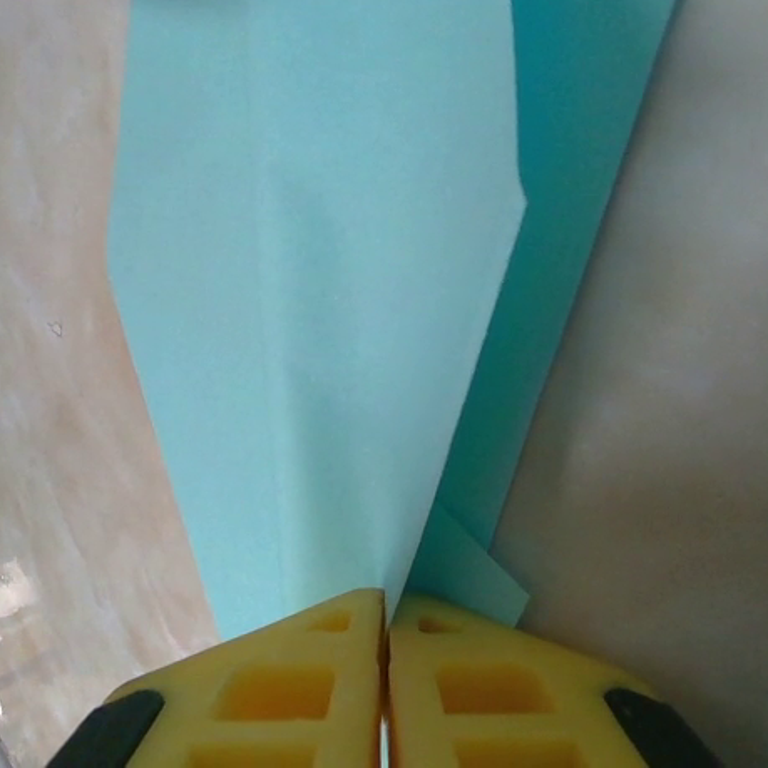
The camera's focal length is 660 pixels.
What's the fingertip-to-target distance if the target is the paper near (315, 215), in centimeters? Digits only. 5.8
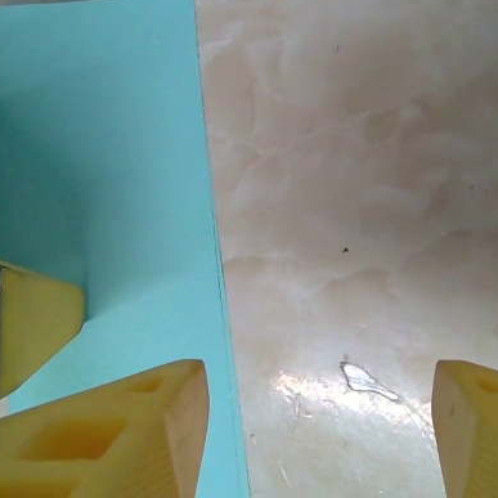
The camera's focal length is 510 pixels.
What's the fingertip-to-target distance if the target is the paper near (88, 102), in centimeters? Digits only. 13.6
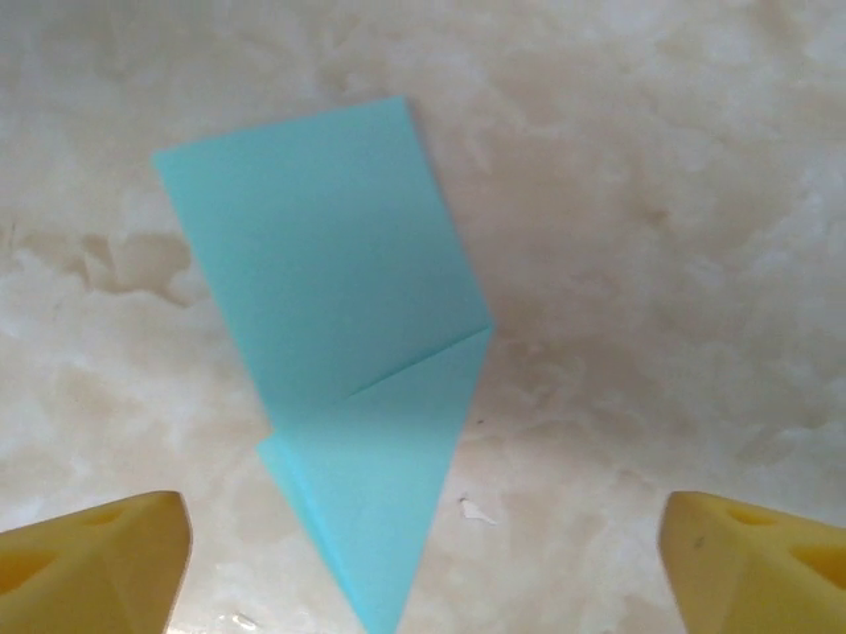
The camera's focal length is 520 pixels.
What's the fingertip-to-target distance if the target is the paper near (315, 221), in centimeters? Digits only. 12.8
